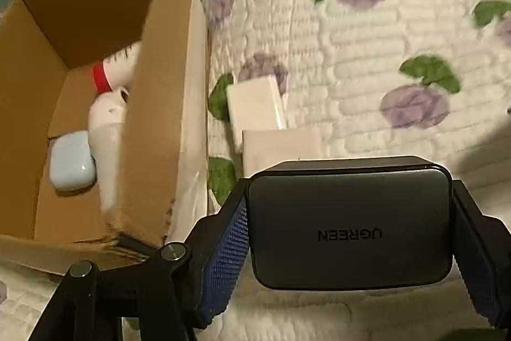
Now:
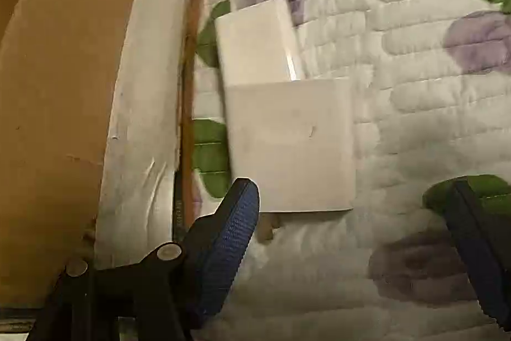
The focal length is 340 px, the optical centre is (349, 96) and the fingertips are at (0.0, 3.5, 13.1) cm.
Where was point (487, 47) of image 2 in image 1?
[409, 110]
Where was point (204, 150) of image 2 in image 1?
[216, 176]
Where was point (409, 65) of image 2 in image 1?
[356, 122]
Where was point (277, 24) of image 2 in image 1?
[270, 94]
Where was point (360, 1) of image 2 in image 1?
[324, 79]
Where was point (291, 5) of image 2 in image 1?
[278, 79]
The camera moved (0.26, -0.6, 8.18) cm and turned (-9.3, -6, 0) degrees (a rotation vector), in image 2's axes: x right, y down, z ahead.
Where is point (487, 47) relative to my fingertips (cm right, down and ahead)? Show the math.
Match in image 1: (409, 110)
Lens distortion: too large to triangulate
Estimated depth ≈ 14.6 cm
Right of the camera ≈ 6.3 cm
Down from the camera ≈ -2.2 cm
From the fingertips = (right, down, depth) − fingertips = (6.3, -2.2, 14.6) − (0.0, 3.5, 13.1) = (6.3, -5.7, 1.5) cm
Would closing now pinch that exact spot? no
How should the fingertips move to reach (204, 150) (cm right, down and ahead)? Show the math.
Match in image 1: (216, 176)
Lens distortion: large, but it has little effect on this depth
Without the rotation = (216, 176) rotated by (9.3, 6, 0) degrees = (258, 118)
Disparity in x = 258 − 204 = 54 px
Pixels from centre = 258 − 349 = -91 px
Depth = (focal length × move right − pixels from centre × move ahead) ÷ disparity = (340 × 0.26 − (-91) × 8.18) ÷ 54 = (88.4 − (-744.38)) ÷ 54 = 832.78 ÷ 54 = 15.4 cm
Right of the camera ≈ -7.1 cm
Down from the camera ≈ 2.6 cm
From the fingertips = (right, down, depth) − fingertips = (-7.1, 2.6, 15.4) − (0.0, 3.5, 13.1) = (-7.1, -0.9, 2.3) cm
Would closing now pinch that exact spot? no
